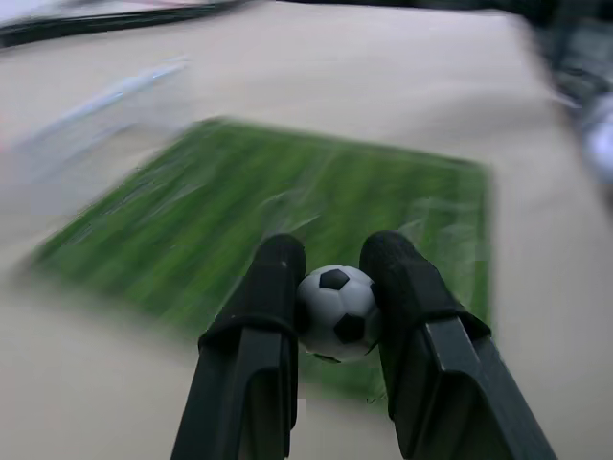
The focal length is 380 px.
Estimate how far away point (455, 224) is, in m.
0.22
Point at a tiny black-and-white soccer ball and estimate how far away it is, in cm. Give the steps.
Pixel: (337, 311)
Endpoints: (339, 265), (339, 361)
Span in the image = 361 - 265 = 96 px
Actual span: about 2.1 cm
Distance = focal length * actual span / span in the image = 380 * 2.1 / 96 = 8.3 cm
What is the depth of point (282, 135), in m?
0.32
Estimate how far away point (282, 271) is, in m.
0.08
